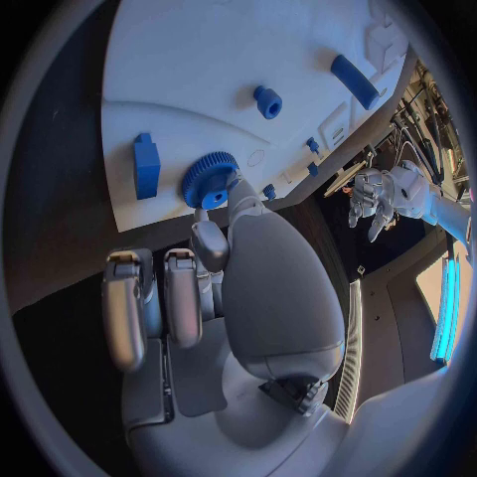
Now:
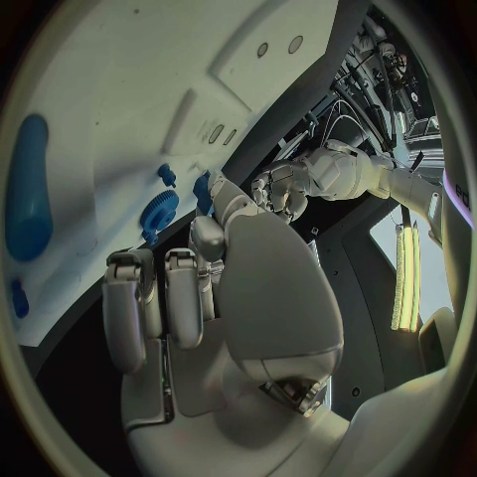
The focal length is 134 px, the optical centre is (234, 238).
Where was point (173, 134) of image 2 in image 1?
[328, 119]
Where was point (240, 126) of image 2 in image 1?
[343, 135]
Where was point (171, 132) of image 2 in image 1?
[327, 118]
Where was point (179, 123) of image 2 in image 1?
[333, 115]
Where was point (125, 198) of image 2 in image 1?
[290, 142]
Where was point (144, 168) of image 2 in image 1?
[308, 130]
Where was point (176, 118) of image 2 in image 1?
[332, 111]
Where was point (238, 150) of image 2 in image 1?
[328, 157]
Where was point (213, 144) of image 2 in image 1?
[331, 140]
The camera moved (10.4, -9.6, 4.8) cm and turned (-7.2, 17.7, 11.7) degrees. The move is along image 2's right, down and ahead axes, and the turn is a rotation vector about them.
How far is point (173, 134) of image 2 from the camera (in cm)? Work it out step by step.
In image 1: (328, 119)
Lens distortion: too large to triangulate
Depth by eye ≈ 9.0 cm
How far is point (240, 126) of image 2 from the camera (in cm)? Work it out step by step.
In image 1: (343, 135)
Lens distortion: too large to triangulate
Depth by eye ≈ 15.9 cm
